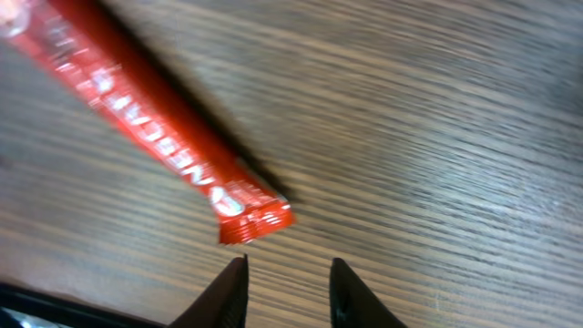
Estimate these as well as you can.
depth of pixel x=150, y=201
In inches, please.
I'd say 5.4 inches.
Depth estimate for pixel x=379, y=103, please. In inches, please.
Depth: 3.2 inches.
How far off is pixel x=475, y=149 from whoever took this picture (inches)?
About 3.4 inches.
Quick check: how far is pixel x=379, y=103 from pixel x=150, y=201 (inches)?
About 4.3 inches, straight-line.
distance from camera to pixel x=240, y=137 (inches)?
The camera is 4.0 inches from pixel x=240, y=137.
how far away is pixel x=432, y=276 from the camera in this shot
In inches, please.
Approximately 5.1 inches.
